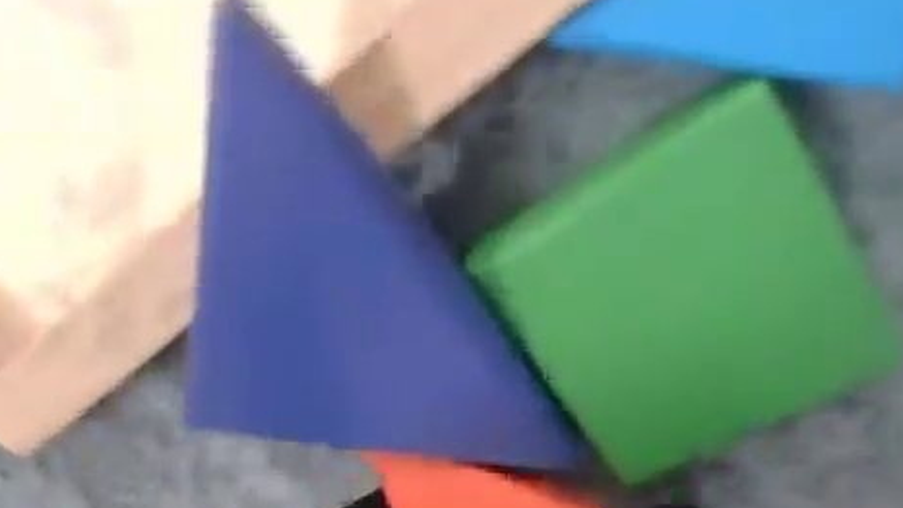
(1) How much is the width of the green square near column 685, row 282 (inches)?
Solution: 1.3in
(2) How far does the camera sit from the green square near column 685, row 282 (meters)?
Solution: 0.091m
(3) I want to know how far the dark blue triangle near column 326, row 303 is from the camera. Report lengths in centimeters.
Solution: 7.4cm
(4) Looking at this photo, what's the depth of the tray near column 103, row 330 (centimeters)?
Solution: 10.0cm
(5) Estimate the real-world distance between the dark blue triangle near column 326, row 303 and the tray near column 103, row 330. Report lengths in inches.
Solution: 1.5in
